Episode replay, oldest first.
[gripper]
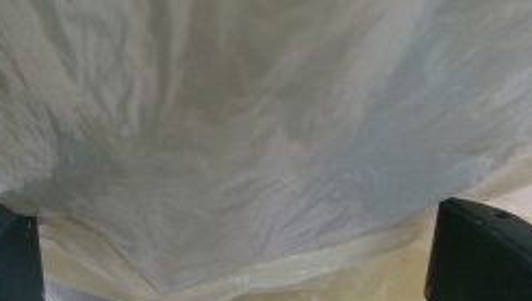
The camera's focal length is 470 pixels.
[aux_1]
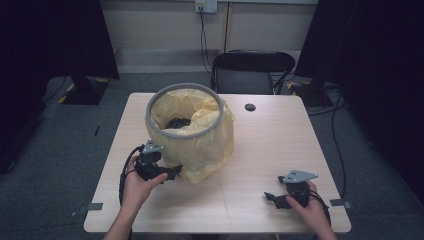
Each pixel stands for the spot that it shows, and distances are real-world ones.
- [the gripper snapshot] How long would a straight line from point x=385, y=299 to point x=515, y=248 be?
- They're about 12.3 cm apart.
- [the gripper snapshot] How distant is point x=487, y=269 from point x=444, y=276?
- ~1.2 cm
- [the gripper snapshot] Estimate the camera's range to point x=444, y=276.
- 9.6 cm, roughly.
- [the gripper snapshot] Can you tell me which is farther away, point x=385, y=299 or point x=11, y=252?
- Point x=385, y=299 is farther.
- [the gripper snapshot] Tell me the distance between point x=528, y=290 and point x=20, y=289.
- About 8.4 cm.
